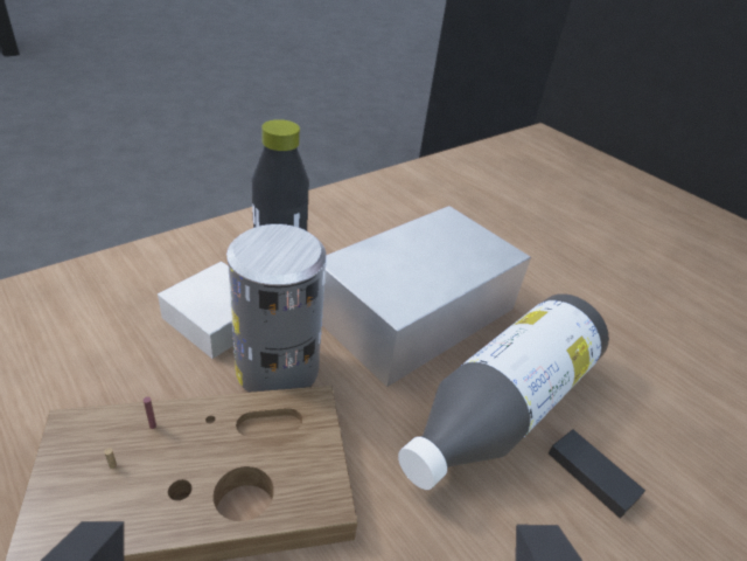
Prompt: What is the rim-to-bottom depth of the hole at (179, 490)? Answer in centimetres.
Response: Roughly 1.6 cm.

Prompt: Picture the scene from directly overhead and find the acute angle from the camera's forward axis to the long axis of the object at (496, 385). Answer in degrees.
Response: Roughly 40 deg.

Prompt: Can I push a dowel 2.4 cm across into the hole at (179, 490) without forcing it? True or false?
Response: False.

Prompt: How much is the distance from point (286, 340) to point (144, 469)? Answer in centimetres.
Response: Roughly 11.8 cm.

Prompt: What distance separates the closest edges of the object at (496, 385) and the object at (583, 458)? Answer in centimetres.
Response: Roughly 1.9 cm.

